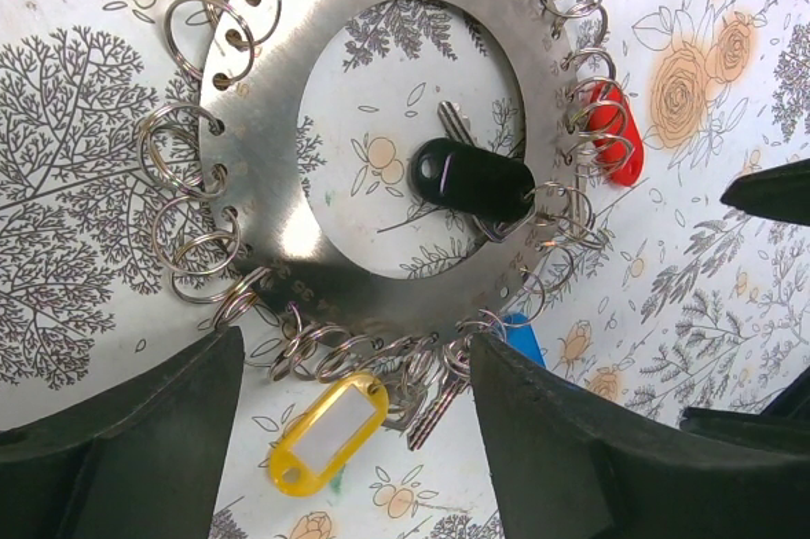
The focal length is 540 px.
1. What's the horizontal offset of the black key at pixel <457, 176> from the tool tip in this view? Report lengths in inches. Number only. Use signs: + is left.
-1.3
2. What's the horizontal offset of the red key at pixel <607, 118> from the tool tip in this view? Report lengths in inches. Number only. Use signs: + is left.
-3.8
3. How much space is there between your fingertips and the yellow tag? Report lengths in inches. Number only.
1.8
